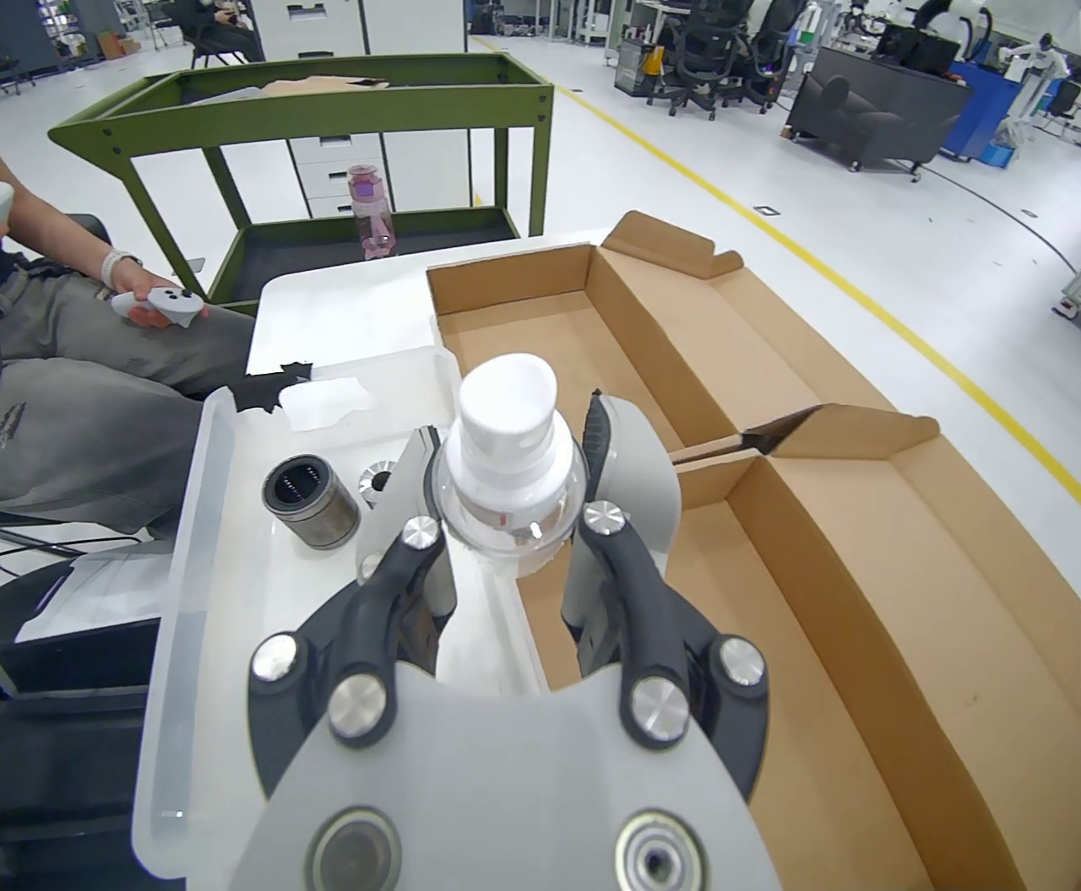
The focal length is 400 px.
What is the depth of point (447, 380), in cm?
34.8
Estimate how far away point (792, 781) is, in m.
0.23
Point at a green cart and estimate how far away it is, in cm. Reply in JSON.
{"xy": [336, 110], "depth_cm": 54.4}
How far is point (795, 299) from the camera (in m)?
1.62
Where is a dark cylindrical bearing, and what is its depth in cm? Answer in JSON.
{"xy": [309, 499], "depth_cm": 28.4}
